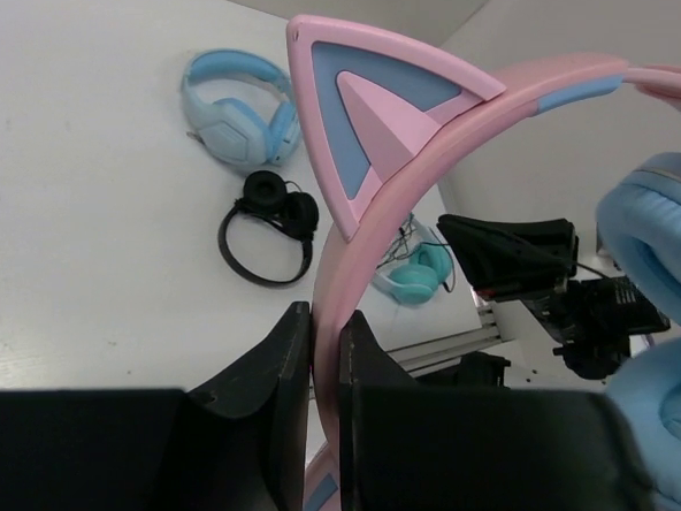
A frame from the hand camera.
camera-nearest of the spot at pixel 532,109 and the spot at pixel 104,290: The spot at pixel 532,109.
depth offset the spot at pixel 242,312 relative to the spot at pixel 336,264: 52.8 cm.
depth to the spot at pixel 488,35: 102.7 cm.
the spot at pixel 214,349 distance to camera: 60.9 cm.
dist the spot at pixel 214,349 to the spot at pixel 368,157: 54.7 cm.
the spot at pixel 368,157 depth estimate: 11.4 cm.
